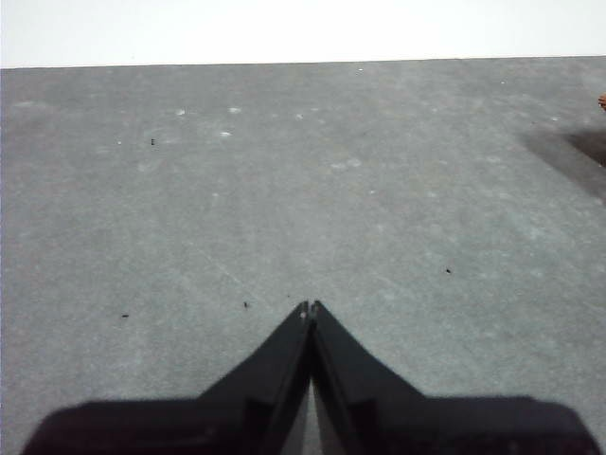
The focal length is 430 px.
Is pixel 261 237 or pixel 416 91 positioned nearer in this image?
pixel 261 237

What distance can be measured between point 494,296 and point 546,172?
21.1 centimetres

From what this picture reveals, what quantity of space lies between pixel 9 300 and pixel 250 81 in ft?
1.477

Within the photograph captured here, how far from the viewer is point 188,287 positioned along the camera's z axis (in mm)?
287

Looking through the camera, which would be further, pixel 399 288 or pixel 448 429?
pixel 399 288

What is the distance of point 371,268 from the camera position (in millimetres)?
310

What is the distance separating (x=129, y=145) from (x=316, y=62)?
39.2 cm

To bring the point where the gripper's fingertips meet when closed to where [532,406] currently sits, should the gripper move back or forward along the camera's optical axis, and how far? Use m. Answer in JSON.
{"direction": "back", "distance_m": 0.077}

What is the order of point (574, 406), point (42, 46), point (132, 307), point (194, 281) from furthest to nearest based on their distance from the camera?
point (42, 46), point (194, 281), point (132, 307), point (574, 406)

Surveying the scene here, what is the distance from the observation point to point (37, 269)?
0.294 meters

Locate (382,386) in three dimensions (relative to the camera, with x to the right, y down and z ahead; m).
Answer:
(0.014, 0.030, 0.082)

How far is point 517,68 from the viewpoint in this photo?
732 mm

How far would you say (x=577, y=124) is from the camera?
54.6cm

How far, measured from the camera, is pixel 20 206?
35.1 centimetres

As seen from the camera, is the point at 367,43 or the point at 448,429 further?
the point at 367,43

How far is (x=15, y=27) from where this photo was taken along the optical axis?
59.9cm

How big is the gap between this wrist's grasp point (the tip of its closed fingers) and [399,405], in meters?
0.077

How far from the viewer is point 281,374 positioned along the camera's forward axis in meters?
0.087

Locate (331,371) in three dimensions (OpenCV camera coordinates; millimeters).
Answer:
(4, 29, 88)

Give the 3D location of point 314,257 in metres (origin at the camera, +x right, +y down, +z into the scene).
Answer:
(0.003, 0.022, 0.317)

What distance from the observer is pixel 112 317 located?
10.37 inches

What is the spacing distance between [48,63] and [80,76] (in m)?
0.070

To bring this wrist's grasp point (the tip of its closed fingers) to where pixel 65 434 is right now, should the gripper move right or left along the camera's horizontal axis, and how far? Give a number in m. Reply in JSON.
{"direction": "left", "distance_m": 0.029}

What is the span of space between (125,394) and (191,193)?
0.195 m

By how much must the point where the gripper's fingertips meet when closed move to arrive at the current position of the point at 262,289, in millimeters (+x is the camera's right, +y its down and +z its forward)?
(-32, 14, 156)

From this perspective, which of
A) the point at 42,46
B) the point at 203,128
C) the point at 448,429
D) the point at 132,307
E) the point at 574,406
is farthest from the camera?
the point at 42,46

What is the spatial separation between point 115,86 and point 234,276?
419mm
